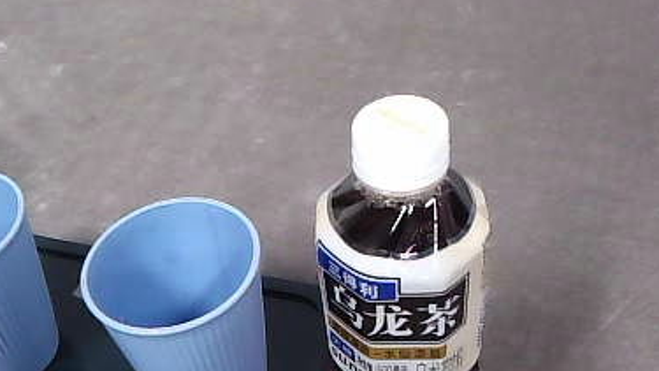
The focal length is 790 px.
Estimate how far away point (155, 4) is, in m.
0.738
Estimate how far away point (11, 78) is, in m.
0.684
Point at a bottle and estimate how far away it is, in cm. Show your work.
Location: (401, 227)
Endpoints: (324, 303), (482, 303)
Size in the image = 482 - 324 = 158 px
Real size ≈ 5.6 cm
Distance = focal length · real size / size in the image = 790 · 5.6 / 158 = 28.0 cm
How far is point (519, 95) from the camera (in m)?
0.576
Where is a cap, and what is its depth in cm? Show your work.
Location: (401, 134)
Endpoints: (400, 95), (400, 192)
Size in the image = 192 - 95 = 97 px
Real size ≈ 3.3 cm
Distance = focal length · real size / size in the image = 790 · 3.3 / 97 = 26.9 cm
